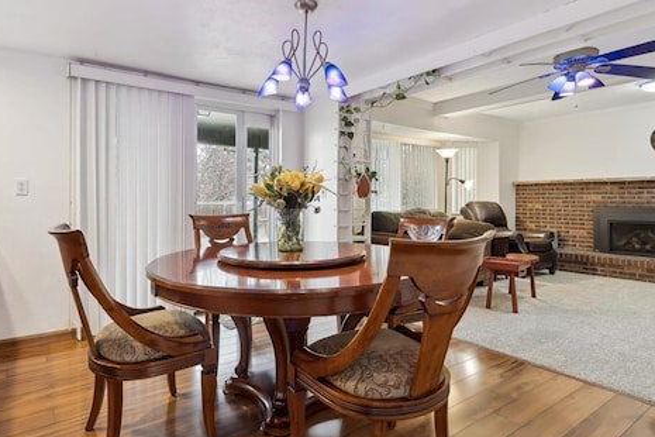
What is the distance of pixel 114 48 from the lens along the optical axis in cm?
273

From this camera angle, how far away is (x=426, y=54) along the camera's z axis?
314cm

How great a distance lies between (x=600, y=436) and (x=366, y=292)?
143 cm

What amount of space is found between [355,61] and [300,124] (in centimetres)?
129

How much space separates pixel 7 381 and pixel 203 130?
8.32 ft

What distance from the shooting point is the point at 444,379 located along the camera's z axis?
1.40 meters

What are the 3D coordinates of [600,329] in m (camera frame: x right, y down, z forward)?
(2.20, 0.89, 3.38)

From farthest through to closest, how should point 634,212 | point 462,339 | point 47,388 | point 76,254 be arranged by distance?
point 634,212
point 462,339
point 47,388
point 76,254

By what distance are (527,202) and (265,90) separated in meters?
5.99

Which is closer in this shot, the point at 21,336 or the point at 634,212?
the point at 21,336

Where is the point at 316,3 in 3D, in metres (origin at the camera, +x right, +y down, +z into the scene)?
(-0.07, -1.23, 2.18)

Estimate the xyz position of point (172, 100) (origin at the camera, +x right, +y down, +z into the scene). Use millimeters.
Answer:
(-1416, -1071, 3389)

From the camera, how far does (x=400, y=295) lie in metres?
1.35

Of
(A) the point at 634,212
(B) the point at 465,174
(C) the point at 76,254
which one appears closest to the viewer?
(C) the point at 76,254

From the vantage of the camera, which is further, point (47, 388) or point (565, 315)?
point (565, 315)

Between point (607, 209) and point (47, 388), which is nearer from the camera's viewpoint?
point (47, 388)

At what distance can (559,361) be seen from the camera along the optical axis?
2696 mm

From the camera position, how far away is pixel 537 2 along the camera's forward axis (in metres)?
2.35

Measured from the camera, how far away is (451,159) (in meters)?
6.92

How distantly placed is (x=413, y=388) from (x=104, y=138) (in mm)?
2978

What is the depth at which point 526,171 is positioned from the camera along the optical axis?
6.86m

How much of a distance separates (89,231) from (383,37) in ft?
8.86

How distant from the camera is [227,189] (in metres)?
3.92
